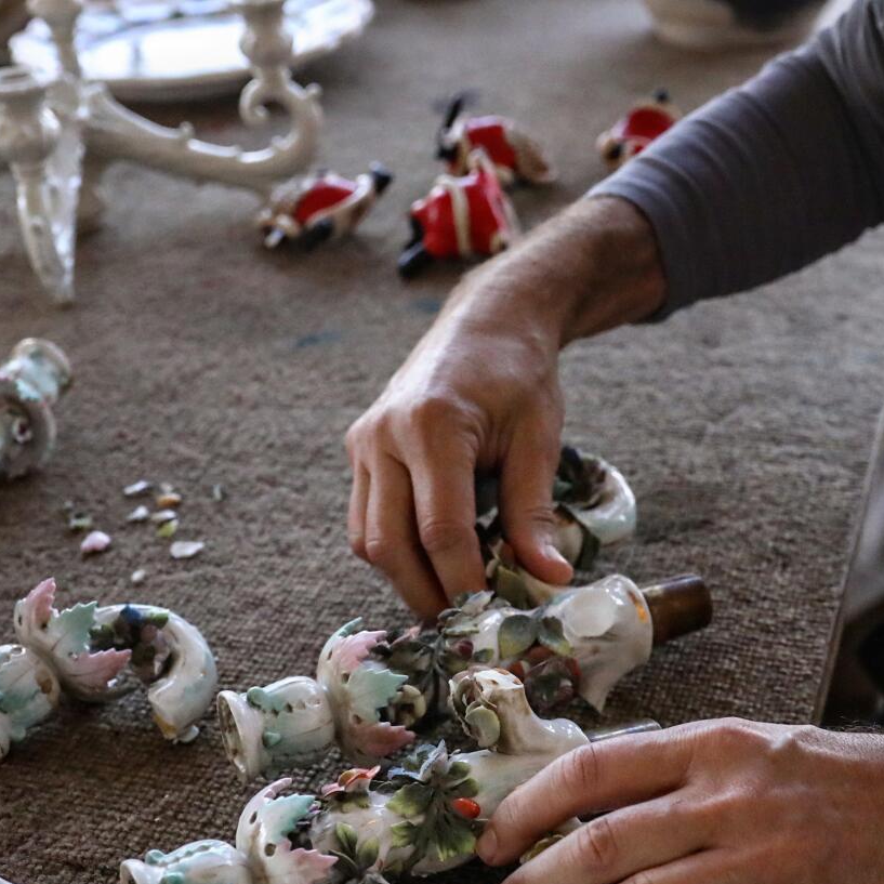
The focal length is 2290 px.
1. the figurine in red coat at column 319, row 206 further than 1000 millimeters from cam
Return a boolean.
True
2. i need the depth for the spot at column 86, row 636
Approximately 879 millimeters.
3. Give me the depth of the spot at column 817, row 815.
Approximately 736 millimeters.
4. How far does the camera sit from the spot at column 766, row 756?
Approximately 748 millimeters.
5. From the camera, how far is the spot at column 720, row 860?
Approximately 730 millimeters.
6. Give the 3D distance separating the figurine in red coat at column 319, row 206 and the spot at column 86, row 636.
Approximately 525 millimeters.
